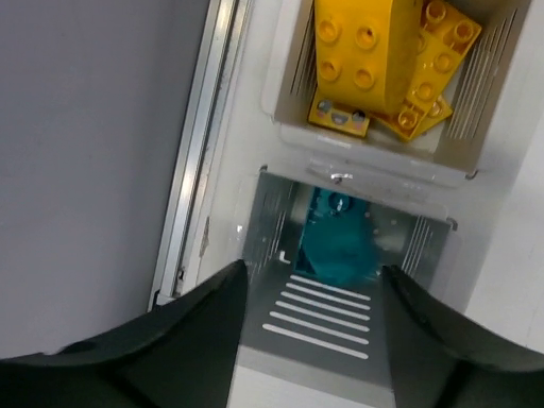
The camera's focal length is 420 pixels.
Query: How far are you from the metal rail at pixel column 199, row 145? Measure from the fingertips. (in cm) Answer in JSON.
Result: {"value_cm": 20.8}
Query: what's the side-to-side gap from the fingers to the pale slatted container at pixel column 311, row 330
(in cm) Answer in JSON. Count right as positive.
Result: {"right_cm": -0.3}
Query: how far forward along the approach axis is the adjoining white container at pixel column 294, row 91 relative to the finger tips
(in cm) Answer in JSON.
Result: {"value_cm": 6.8}
Query: Advance the TCP 9 centimeters along its approach direction: would it remain short of the cyan lego at pixel column 337, row 249? Answer in JSON.
Result: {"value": false}
Query: How far should the hand move laterally to line up with the cyan lego at pixel column 337, row 249? (in cm) Answer in JSON. Positive means right.
Result: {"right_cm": 0.9}
Query: Give the depth of the pale slatted container at pixel column 311, row 330 relative to the camera. (in cm) Answer in JSON.
Result: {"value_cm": 19.8}
Query: What lateral correction lines the TCP up with the adjoining white container at pixel column 294, row 91? (in cm) Answer in JSON. Positive means right.
Result: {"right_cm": -0.9}
